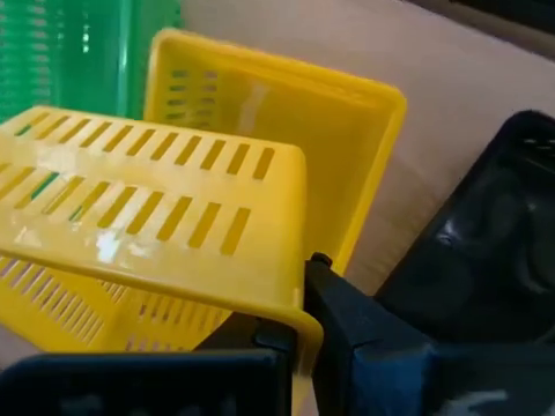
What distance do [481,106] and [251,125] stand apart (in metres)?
0.120

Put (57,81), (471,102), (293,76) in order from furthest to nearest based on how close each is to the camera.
(57,81), (471,102), (293,76)

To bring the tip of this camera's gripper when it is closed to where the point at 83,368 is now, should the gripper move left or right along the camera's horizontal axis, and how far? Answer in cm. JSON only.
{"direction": "left", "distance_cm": 2.3}

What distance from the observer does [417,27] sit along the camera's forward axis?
0.185m

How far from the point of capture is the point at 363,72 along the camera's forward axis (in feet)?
0.651

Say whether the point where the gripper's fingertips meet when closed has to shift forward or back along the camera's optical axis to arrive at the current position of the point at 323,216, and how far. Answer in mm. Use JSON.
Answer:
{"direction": "forward", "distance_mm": 112}

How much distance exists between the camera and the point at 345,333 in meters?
0.065

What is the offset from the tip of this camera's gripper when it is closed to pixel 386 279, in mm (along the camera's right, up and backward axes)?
(61, -24, -121)

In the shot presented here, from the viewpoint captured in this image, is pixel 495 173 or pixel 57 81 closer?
pixel 495 173

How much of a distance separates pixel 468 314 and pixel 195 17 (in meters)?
0.237

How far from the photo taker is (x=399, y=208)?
0.709 ft

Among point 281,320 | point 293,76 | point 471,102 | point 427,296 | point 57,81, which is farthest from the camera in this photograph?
point 57,81

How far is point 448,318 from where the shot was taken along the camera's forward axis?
229mm

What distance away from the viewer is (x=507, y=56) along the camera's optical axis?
0.583 ft

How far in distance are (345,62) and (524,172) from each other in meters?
0.106

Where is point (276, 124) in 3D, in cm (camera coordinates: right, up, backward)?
(-0.1, 4.9, -21.8)

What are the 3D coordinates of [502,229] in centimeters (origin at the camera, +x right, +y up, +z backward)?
(12.0, -1.1, -20.4)

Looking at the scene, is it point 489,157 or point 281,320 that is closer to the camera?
point 281,320

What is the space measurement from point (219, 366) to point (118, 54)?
254 millimetres

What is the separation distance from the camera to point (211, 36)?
218mm

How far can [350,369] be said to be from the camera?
0.061m

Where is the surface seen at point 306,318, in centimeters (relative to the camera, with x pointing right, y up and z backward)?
(0.6, -2.1, -7.1)

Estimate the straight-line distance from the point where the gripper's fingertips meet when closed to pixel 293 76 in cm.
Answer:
8.5

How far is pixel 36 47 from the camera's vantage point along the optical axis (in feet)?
0.804

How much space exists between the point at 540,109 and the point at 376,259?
0.366 feet

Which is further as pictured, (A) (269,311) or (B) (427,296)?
(B) (427,296)

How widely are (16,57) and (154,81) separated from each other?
0.470ft
